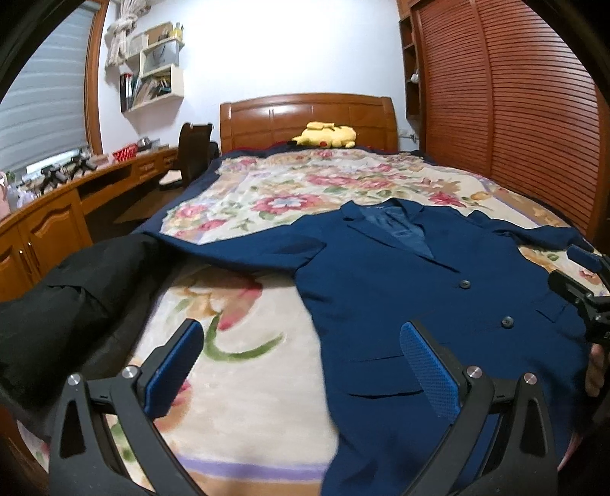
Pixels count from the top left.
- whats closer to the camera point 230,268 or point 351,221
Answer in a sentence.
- Between point 230,268 and point 351,221, the one more in the foreground is point 230,268.
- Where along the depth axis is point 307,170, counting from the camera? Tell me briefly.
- Along the camera's viewing axis, point 307,170 is 115.6 cm out.
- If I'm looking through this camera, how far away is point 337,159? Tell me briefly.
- Along the camera's viewing axis, point 337,159 is 139.3 cm out.
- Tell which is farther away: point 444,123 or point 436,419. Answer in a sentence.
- Seen from the camera, of point 444,123 and point 436,419 the further one is point 444,123.
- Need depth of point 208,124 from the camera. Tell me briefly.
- The picture puts point 208,124 at a depth of 125.2 cm.
